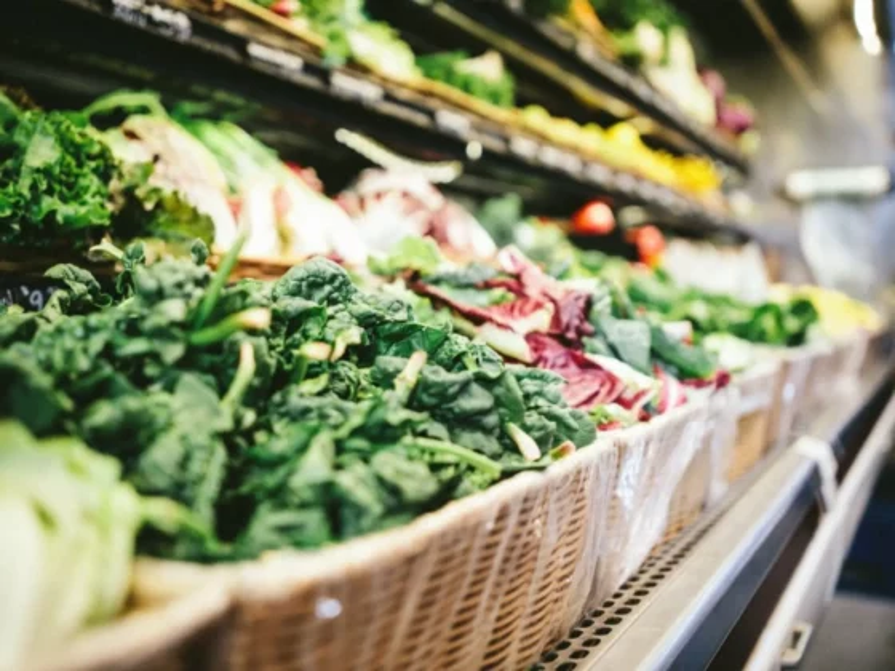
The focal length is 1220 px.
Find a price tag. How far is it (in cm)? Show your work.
Pixel: (275, 56)
Edge pixels: (246, 47), (304, 66)
Apparent size = sqrt((304 - 246)**2 + (66 - 47)**2) = 61 px
Actual size ~ 7.0 cm
Depth = focal length * actual size / apparent size = 1220 * 7.0 / 61 = 140.0 cm
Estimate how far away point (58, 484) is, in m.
0.78
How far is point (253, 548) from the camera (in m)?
0.82
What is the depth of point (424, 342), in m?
1.04
